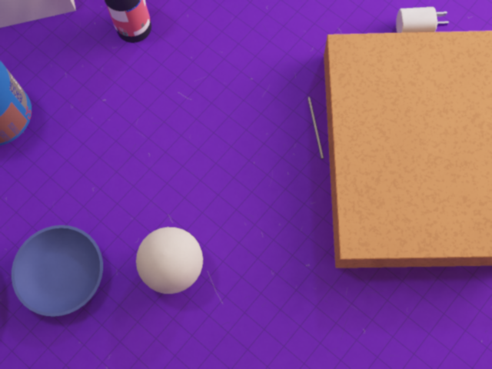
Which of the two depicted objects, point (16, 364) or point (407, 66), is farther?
point (407, 66)

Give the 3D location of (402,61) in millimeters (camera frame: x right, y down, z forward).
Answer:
(170, -134, 702)

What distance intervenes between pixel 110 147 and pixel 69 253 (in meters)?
0.127

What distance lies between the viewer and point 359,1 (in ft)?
2.557

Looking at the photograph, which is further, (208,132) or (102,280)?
(208,132)

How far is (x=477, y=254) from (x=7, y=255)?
1.599 feet

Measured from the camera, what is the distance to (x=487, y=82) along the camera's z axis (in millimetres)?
692

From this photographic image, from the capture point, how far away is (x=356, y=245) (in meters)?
0.640

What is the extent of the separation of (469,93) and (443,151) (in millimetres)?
74

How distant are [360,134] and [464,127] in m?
0.109

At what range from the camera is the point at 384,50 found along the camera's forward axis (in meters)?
0.707

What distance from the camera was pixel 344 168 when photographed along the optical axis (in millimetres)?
665

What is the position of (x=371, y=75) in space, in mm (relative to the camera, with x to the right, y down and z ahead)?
(136, -118, 697)

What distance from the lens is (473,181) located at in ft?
2.157

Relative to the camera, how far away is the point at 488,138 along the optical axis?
67.2 cm

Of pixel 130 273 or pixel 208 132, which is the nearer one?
pixel 130 273

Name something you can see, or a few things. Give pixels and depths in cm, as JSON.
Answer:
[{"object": "plug", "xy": [418, 20], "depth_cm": 73.4}, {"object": "ball", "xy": [169, 260], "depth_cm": 61.9}]

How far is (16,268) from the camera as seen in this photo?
0.668 m
